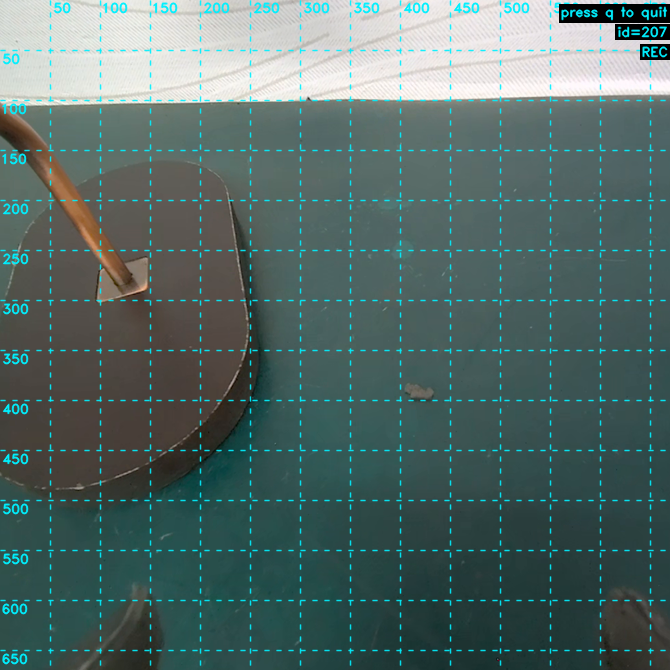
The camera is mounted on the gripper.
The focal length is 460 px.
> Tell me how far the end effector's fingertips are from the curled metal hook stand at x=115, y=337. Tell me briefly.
Something like 191mm.
